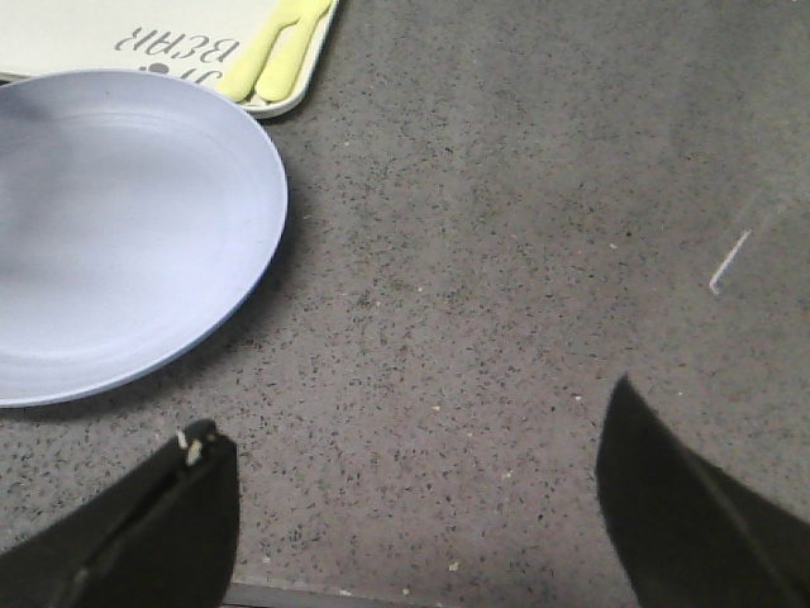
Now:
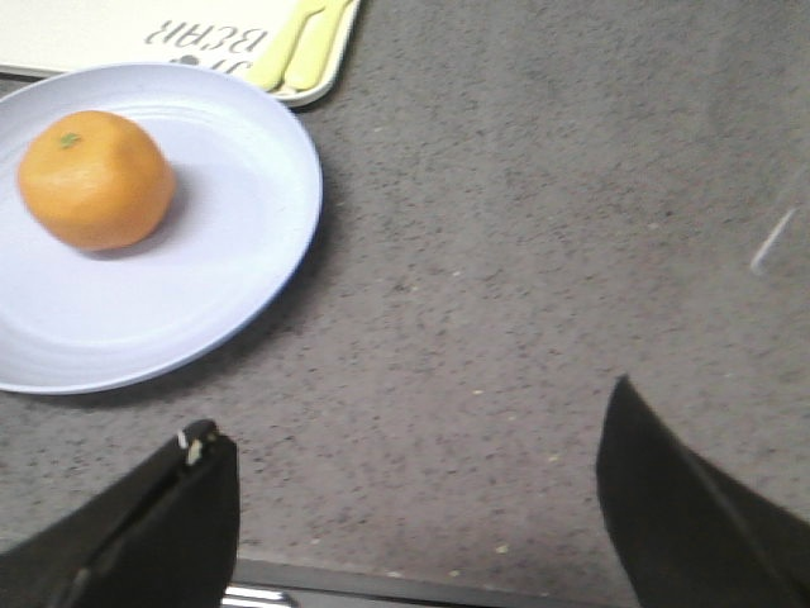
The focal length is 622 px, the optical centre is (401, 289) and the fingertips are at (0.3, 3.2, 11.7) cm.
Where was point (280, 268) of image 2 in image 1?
[242, 280]
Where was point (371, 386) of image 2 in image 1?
[330, 402]
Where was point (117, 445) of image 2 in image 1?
[65, 460]
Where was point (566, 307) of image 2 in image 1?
[526, 324]
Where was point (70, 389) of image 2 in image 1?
[19, 402]
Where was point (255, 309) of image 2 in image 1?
[215, 322]
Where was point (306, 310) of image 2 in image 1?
[268, 324]
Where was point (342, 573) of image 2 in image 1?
[292, 591]
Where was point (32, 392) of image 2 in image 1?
out of view
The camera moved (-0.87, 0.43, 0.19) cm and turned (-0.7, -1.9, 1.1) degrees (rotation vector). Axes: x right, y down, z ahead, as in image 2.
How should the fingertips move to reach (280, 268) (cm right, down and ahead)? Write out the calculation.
In image 1: (242, 280)
Lens distortion: small
Without the rotation = (242, 280) rotated by (0.7, 1.9, -1.1) degrees = (264, 275)
Shift in x = 264 - 280 = -16 px
Pixels from centre = 264 - 401 = -137 px
Depth = (focal length * move right - pixels from centre * move ahead) / shift = (622 * (-0.87) - (-137) * 0.19) / (-16) = (-541.14 - (-26.03)) / (-16) = -515.11 / (-16) = 32.2 cm
Right of the camera = (x - centre x) * depth / focal length = (280 - 401) * 32.2 / 622 = -6.3 cm
Down from the camera = (y - centre y) * depth / focal length = (268 - 289) * 32.2 / 622 = -1.1 cm
Offset = (right, down, depth) - fingertips = (-6.3, -1.1, 32.2) - (0.3, 3.2, 11.7) = (-6.6, -4.3, 20.5) cm
Between the fingers? no
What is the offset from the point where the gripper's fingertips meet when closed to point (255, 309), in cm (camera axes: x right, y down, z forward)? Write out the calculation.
In image 1: (215, 322)
Lens distortion: small, but the parallax is too slight for a reliable depth
Depth: about 29.3 cm
Right of the camera = (x - centre x) * depth / focal length = (255 - 401) * 29.3 / 622 = -6.9 cm
Down from the camera = (y - centre y) * depth / focal length = (309 - 289) * 29.3 / 622 = 0.9 cm
Offset = (right, down, depth) - fingertips = (-6.9, 0.9, 29.3) - (0.3, 3.2, 11.7) = (-7.2, -2.3, 17.6) cm
Between the fingers? no
